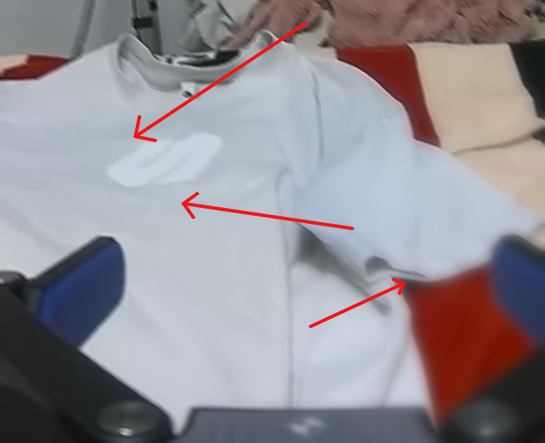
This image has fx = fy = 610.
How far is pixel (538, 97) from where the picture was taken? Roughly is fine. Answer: 58 cm or so.
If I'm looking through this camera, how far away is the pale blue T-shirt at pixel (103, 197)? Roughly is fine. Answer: Somewhere near 47 cm.
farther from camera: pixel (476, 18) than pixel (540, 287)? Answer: yes
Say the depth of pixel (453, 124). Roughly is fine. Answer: Looks like 56 cm.
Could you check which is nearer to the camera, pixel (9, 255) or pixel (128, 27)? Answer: Closer: pixel (9, 255)
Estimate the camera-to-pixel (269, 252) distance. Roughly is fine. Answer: It's about 38 cm away.
